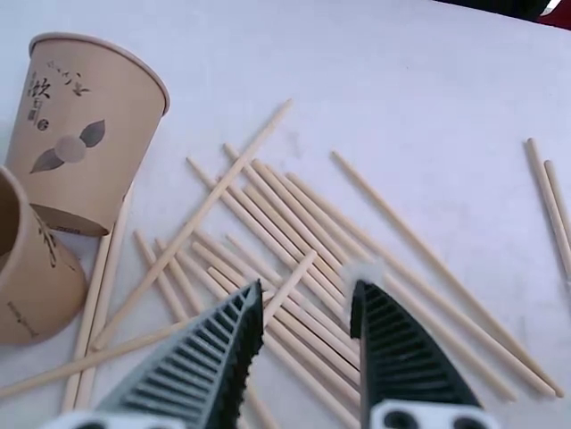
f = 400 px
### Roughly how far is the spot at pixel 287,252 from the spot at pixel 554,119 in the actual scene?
19.8 centimeters

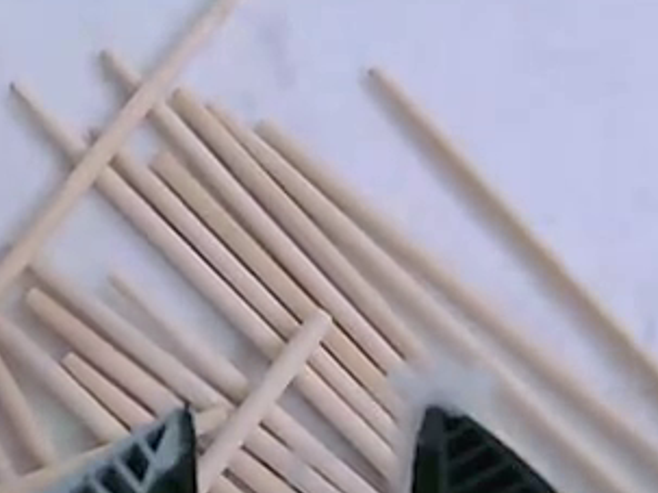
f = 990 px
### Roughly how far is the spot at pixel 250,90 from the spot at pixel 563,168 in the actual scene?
7.6 centimeters

